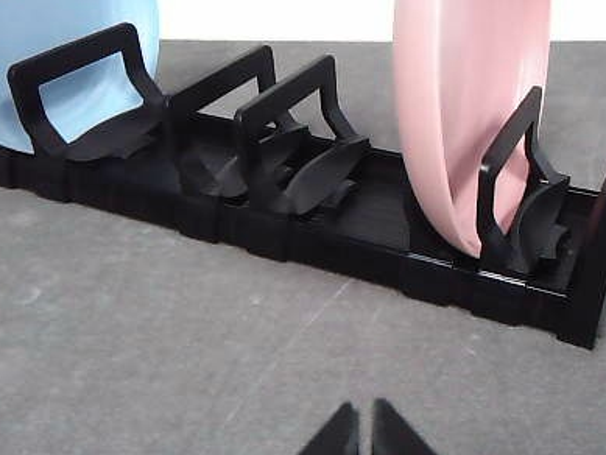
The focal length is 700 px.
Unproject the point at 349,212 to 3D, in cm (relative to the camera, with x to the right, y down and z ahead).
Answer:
(2.7, -0.9, 41.3)

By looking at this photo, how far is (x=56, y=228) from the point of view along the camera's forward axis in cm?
41.5

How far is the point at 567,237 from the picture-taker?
369mm

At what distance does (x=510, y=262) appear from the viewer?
1.065ft

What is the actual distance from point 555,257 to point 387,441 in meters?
0.265

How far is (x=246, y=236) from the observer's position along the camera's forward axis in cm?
38.2

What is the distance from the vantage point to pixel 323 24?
2.310 feet

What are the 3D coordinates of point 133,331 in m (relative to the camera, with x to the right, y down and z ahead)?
(-0.078, 0.048, 0.333)

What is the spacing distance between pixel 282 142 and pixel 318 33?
11.83 inches

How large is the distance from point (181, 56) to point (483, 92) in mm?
367

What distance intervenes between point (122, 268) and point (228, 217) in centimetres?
6.1

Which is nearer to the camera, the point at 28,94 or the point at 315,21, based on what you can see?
the point at 28,94

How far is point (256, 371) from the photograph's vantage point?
305 mm

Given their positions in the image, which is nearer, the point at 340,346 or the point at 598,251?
the point at 598,251

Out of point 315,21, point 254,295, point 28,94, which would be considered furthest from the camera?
point 315,21

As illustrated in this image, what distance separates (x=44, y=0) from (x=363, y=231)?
260 mm

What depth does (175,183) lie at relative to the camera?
0.435 meters

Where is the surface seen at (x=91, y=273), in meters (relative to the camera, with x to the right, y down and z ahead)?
(-0.109, 0.024, 0.375)

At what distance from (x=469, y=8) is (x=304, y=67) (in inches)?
4.00

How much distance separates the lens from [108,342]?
12.89 inches

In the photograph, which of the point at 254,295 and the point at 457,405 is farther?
the point at 254,295

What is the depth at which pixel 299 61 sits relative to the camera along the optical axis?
0.660m

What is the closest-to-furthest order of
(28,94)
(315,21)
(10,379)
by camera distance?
(10,379) → (28,94) → (315,21)
